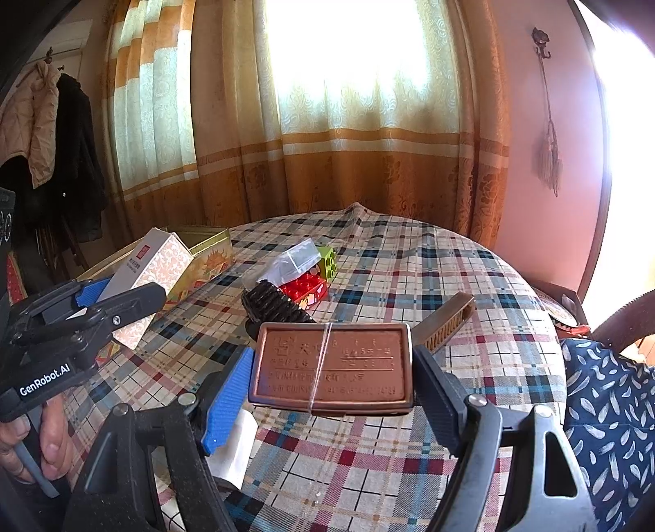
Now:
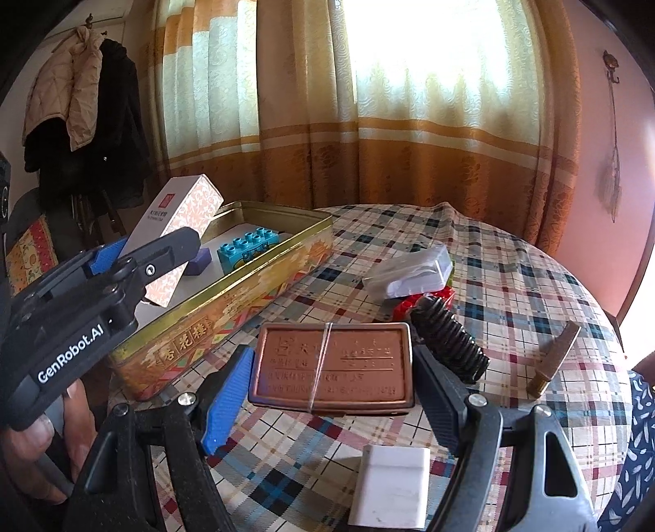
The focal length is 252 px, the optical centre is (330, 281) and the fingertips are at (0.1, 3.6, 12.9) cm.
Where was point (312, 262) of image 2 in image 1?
[212, 271]
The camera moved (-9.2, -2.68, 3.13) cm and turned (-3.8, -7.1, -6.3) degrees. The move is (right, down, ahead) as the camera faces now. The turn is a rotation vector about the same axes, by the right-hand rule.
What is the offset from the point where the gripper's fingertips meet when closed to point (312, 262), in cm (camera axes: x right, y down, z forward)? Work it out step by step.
Match in image 1: (212, 271)
Lens distortion: too large to triangulate
Estimated depth ~ 28.6 cm
Right of the camera = (x - centre x) * depth / focal length = (312 - 330) * 28.6 / 252 = -2.0 cm
Down from the camera = (y - centre y) * depth / focal length = (262 - 281) * 28.6 / 252 = -2.2 cm
Offset = (right, down, depth) - fingertips = (-2.0, -2.2, 28.6) - (0.1, 3.6, 12.9) = (-2.1, -5.8, 15.7) cm
Would the fingertips close on that exact spot? no
